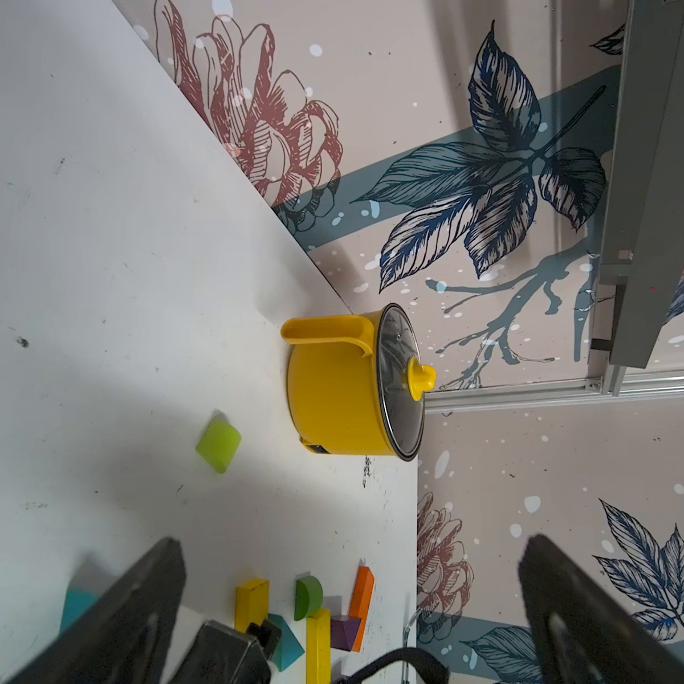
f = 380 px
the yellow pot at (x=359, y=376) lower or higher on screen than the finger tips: higher
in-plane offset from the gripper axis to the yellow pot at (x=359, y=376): right 0.9cm and down 12.8cm
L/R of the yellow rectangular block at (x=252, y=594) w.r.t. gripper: left
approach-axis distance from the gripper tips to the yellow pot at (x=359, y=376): 27.5cm
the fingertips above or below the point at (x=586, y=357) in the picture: below
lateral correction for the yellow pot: right 0.9cm
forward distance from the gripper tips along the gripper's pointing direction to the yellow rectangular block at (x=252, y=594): 14.3cm
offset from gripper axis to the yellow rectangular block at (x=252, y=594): left 8.7cm and down 25.6cm
